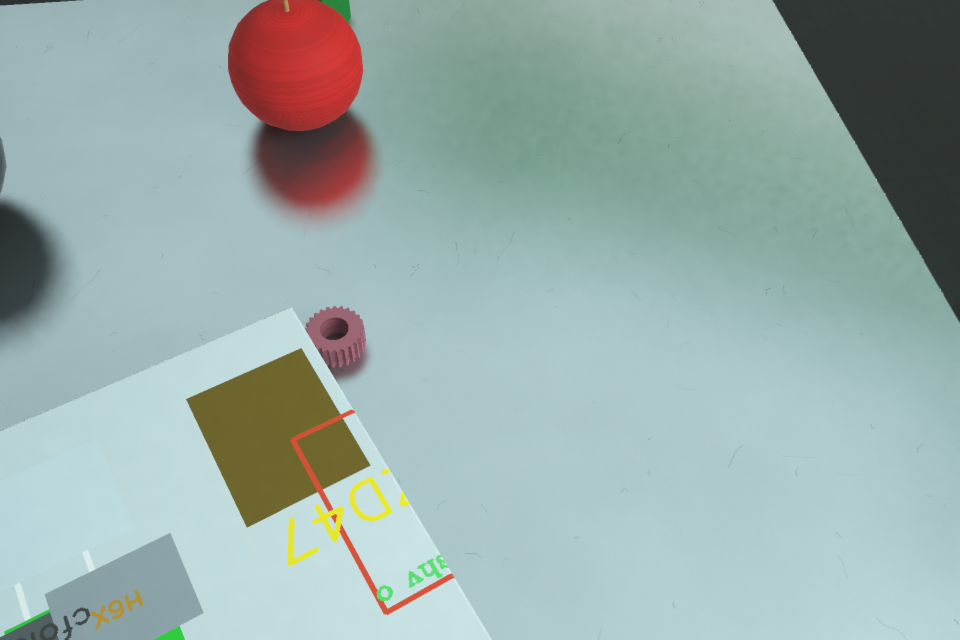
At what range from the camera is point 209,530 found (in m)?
0.266

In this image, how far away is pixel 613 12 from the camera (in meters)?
0.529

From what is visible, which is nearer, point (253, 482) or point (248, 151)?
point (253, 482)

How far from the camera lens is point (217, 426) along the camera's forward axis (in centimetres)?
28.8

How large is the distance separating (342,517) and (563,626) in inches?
3.58

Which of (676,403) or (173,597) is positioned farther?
(676,403)

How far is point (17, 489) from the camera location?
10.77 inches

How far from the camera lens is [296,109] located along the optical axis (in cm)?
42.9

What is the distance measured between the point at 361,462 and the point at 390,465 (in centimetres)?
6.5

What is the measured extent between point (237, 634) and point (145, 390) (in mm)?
90

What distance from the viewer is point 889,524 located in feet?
1.089

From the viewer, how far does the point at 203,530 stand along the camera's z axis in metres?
0.266

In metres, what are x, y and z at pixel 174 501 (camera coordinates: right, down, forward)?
(-0.091, 0.054, 0.272)

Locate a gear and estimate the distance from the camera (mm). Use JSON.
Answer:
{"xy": [337, 324], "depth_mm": 379}

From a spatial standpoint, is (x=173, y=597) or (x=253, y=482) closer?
(x=173, y=597)

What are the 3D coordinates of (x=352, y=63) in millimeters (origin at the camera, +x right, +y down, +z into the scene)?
(-61, -122, 434)

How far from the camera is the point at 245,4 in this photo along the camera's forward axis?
20.87 inches

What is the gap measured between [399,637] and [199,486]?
0.077m
